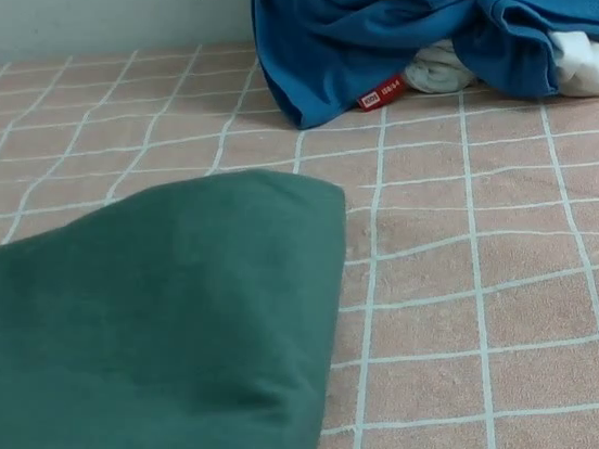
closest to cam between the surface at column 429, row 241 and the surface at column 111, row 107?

The surface at column 429, row 241

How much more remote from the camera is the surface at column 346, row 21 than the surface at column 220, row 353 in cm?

24.6 cm

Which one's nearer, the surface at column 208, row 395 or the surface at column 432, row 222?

The surface at column 208, row 395

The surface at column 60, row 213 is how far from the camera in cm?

56.1 cm

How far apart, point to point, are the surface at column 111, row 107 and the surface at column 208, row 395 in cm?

39.4 cm

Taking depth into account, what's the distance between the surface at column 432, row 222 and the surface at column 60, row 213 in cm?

20.9 cm

